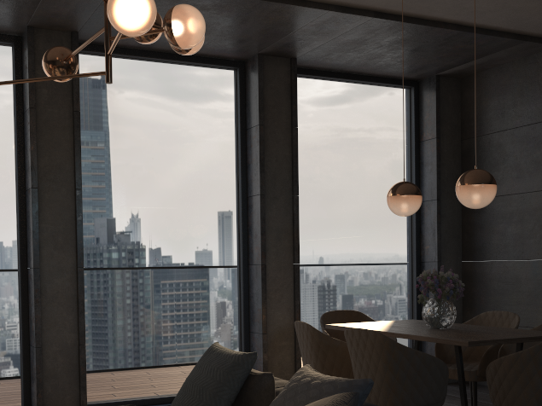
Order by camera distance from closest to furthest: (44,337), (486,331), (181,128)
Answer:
(486,331)
(44,337)
(181,128)

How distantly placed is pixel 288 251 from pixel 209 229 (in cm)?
72

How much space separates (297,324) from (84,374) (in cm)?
193

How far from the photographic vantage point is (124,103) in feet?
20.8

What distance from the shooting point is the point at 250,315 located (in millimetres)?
6642

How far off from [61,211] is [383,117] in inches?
132

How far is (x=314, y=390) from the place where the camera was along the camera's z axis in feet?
9.99

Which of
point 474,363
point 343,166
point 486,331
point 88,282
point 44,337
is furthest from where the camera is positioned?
point 343,166

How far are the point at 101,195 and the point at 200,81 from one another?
4.41 ft

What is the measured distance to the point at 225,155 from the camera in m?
6.73

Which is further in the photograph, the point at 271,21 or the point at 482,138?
the point at 482,138

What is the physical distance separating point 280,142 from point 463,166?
2.03 meters

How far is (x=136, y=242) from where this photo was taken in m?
6.29

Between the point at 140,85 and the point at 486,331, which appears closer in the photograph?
the point at 486,331

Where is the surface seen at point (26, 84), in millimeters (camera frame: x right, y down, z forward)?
(-1860, -896, 5817)

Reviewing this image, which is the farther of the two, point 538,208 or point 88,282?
point 538,208

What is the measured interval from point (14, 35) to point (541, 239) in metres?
4.68

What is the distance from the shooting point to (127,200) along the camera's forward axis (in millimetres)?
6290

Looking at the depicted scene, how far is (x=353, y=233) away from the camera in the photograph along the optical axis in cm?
729

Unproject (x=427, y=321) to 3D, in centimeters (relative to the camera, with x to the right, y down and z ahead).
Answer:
(100, 75, 478)

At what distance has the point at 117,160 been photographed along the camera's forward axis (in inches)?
247

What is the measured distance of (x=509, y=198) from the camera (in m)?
7.00

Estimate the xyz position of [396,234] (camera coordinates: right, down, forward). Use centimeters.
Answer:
(124, 32, 751)
